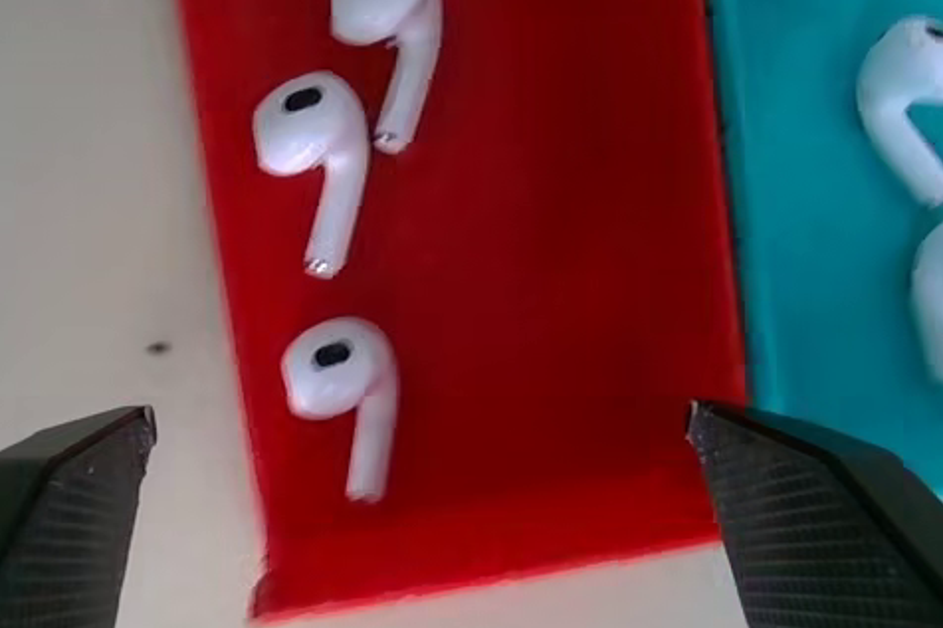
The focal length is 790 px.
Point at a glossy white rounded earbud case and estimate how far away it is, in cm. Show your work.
Position in the image: (341, 365)
Endpoints: (330, 322), (363, 499)
Size in the image = √((363 − 330)² + (499 − 322)²) = 180 px
Real size ≈ 3.0 cm
Distance from the camera = focal length × real size ÷ size in the image = 790 × 3.0 ÷ 180 = 13.2 cm
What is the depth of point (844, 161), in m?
0.14
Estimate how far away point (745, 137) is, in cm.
13.2
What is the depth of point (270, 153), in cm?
12.6
